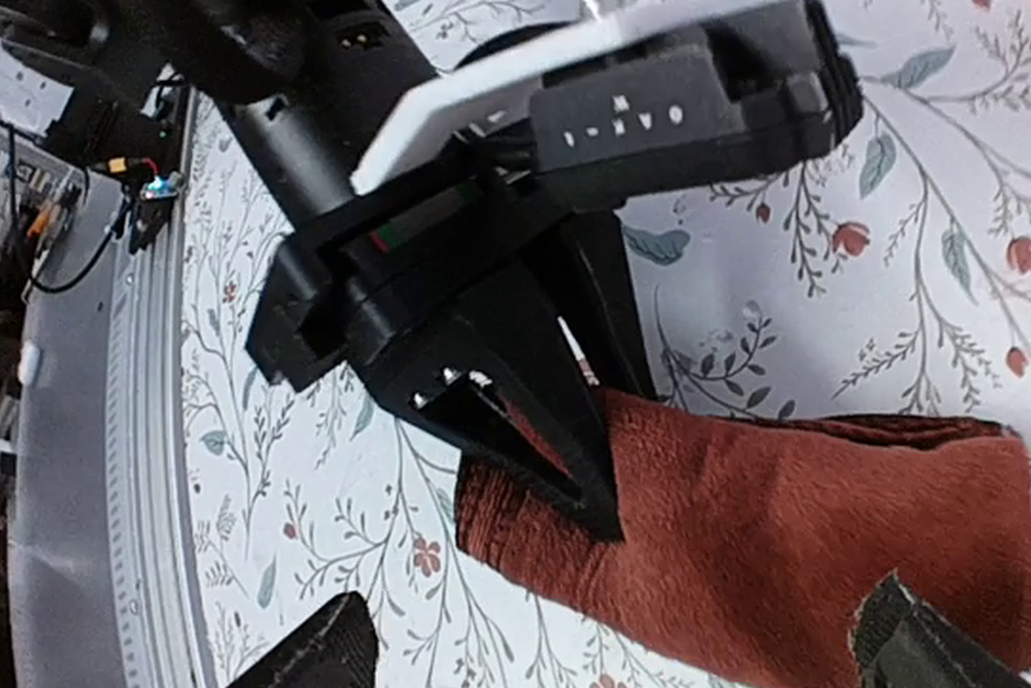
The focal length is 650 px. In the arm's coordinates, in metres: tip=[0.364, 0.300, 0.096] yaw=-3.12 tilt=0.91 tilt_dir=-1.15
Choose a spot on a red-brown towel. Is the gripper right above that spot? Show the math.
Red-brown towel: pixel (761, 528)
Where the gripper would land: (708, 602)
Error right in the image ≈ 0.013 m
Error up in the image ≈ 0.016 m
Image right, in the arm's axes = (cos(yaw), sin(yaw)) = (cos(-3.12), sin(-3.12)) = (-1.000, -0.022)
Image up, in the arm's axes = (-sin(yaw), cos(yaw)) = (0.022, -1.000)
Move = error right · image right + error up · image up = 0.013 · (-1.000, -0.022) + 0.016 · (0.022, -1.000) = (-0.013, -0.016) m
Goal = tip + move = (0.364, 0.300) + (-0.013, -0.016) = (0.351, 0.284) m
Distance to move = √((-0.013)² + (-0.016)²) = 0.021 m
Lined up (within 0.02 m)? 0.021 ≥ 0.02, so no
